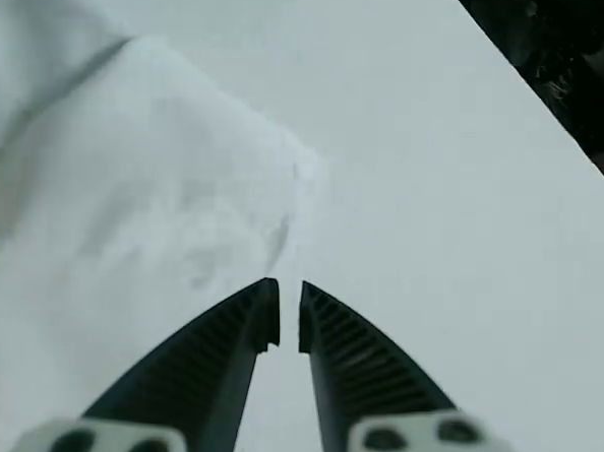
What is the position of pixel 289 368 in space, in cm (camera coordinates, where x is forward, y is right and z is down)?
(24.3, -0.7, 7.6)

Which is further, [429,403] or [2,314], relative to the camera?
[2,314]

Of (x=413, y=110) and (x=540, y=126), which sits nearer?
(x=413, y=110)

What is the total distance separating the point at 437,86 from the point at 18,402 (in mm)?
338

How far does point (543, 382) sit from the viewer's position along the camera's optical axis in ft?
1.196

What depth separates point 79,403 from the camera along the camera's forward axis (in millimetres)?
189

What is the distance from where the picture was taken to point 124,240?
21.0cm

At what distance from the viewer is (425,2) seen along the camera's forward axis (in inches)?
14.90

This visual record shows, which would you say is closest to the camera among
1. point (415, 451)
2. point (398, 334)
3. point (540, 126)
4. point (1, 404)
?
point (415, 451)

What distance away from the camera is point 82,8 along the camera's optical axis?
0.725ft

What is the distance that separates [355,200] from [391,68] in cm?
11.5

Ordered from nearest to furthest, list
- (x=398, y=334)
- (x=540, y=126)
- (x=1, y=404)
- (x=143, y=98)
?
1. (x=1, y=404)
2. (x=143, y=98)
3. (x=398, y=334)
4. (x=540, y=126)

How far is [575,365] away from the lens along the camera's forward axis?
39.5cm

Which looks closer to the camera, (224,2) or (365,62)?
(224,2)

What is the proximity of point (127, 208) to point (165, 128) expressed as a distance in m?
0.047

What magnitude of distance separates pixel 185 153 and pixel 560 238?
14.01 inches

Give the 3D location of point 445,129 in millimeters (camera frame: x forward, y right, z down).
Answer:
(360, 113, -76)

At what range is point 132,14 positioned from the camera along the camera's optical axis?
235 mm

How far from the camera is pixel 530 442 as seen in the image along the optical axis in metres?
0.342

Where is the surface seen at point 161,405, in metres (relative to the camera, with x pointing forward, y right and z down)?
(0.085, -0.026, 0.033)

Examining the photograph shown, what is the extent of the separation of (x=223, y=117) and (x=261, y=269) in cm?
8.6

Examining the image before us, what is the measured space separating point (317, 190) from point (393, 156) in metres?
0.074

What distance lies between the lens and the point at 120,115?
0.724ft
